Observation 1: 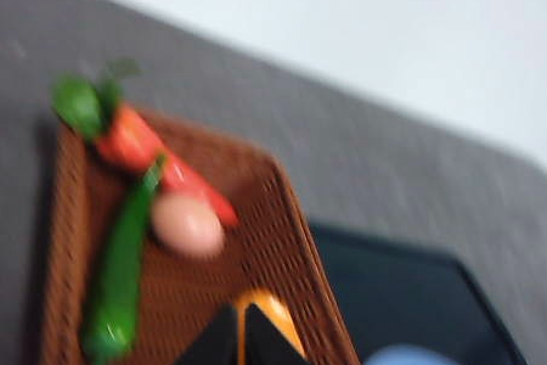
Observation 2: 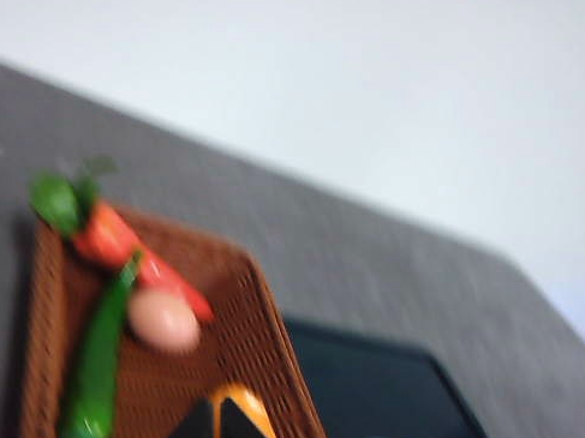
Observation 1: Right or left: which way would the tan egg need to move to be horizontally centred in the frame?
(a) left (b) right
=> (b)
